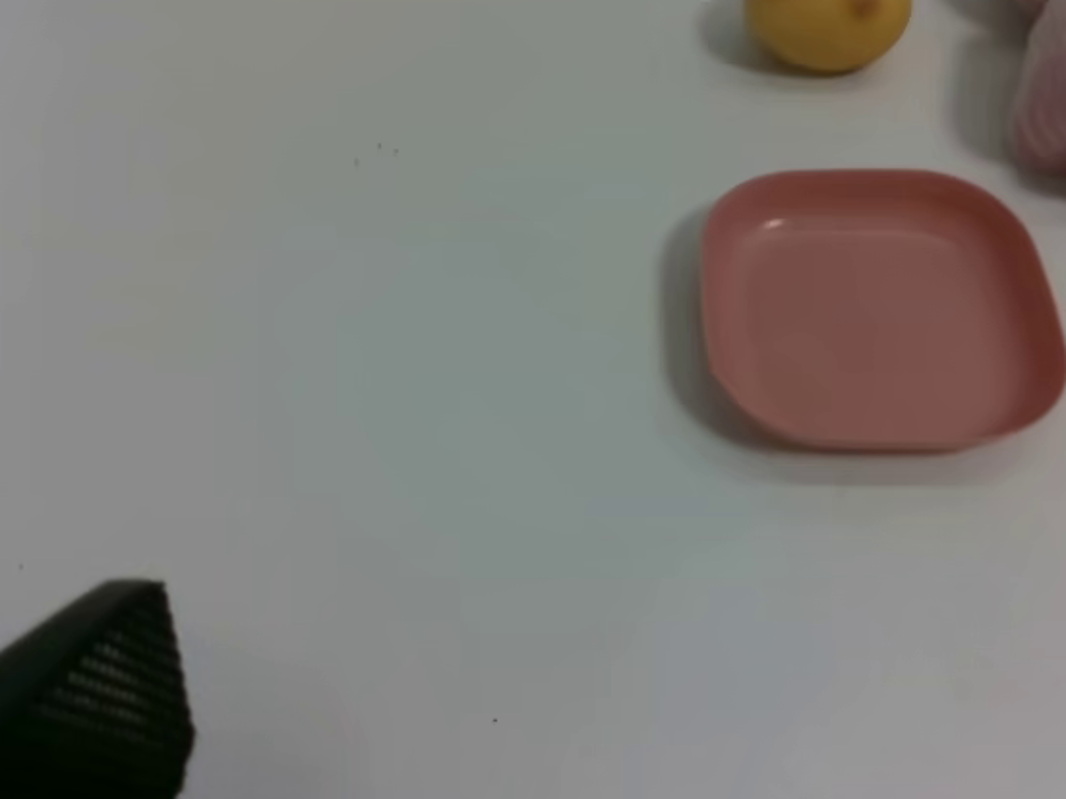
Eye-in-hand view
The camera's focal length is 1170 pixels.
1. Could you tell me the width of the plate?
13.4 cm
